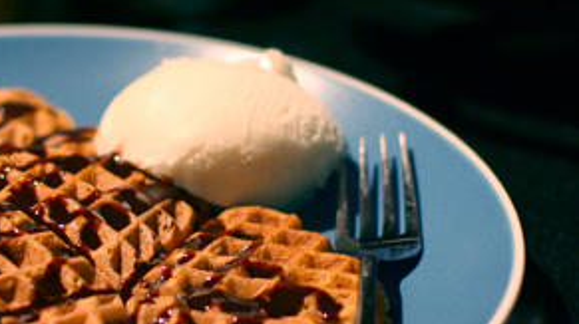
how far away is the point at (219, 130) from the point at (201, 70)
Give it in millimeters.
32 millimeters
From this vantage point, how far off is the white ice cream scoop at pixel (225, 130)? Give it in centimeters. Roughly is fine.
45 centimeters
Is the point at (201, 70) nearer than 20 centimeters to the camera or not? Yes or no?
no
